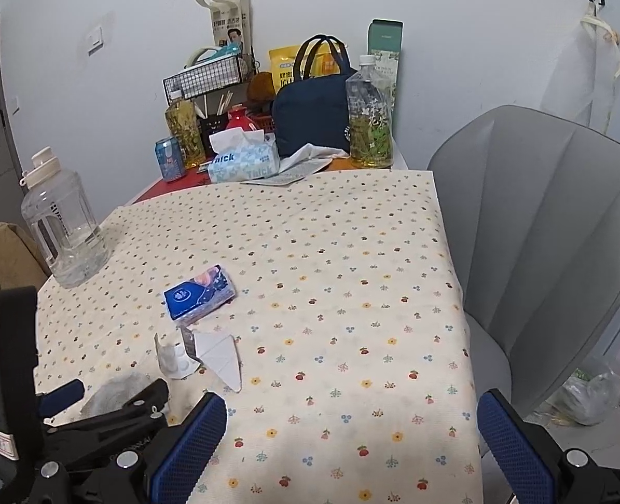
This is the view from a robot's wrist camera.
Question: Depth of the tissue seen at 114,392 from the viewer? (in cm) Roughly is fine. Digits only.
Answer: 23

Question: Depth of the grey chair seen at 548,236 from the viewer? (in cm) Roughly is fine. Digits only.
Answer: 44

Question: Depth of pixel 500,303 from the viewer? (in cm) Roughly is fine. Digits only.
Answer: 57

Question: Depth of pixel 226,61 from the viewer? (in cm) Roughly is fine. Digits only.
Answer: 78

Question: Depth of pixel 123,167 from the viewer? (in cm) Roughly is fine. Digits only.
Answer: 114

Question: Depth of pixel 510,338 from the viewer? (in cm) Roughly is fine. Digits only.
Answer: 53

